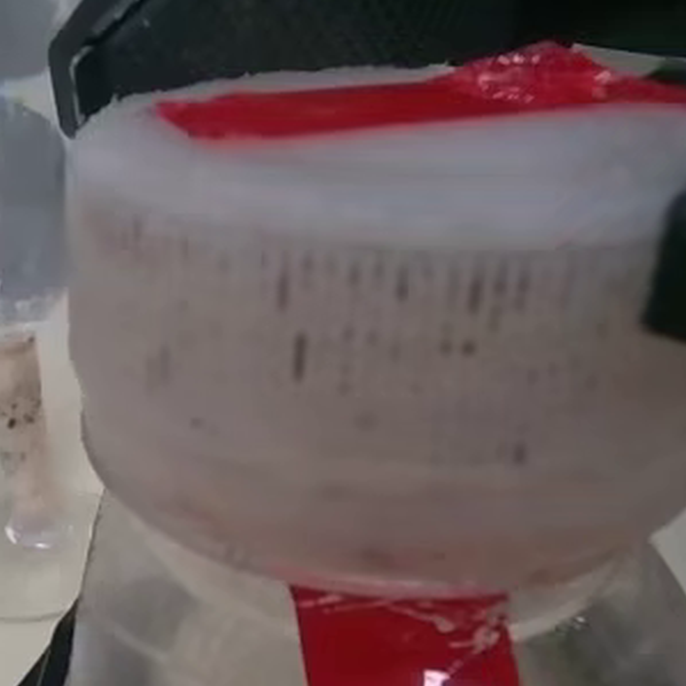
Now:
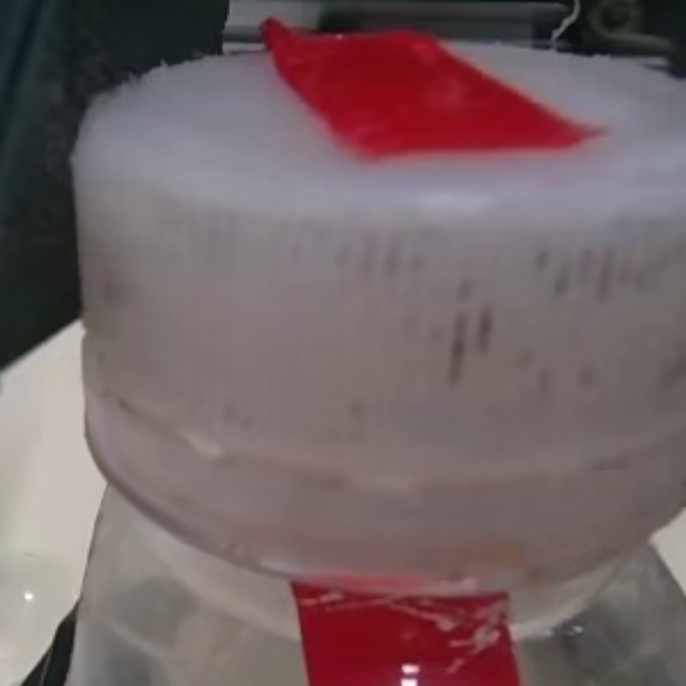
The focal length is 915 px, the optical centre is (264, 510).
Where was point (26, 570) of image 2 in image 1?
[94, 508]
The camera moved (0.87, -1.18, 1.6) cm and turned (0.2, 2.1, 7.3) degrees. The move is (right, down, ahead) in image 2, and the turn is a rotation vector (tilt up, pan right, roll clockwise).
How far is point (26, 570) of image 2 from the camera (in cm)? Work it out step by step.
Same point in image 1: (94, 508)
Lens distortion: small
Without the rotation = (94, 508) rotated by (-0.2, -2.1, -7.3) degrees = (60, 535)
Disparity in y = 535 - 570 = -35 px
Pixels from centre = 535 - 510 = 25 px
Depth = (focal length * move down - pixels from centre * move ahead) / disparity = (915 * (-1.18) - 25 * 1.6) / (-35) = (-1079.7 - 40) / (-35) = -1119.7 / (-35) = 32.0 cm
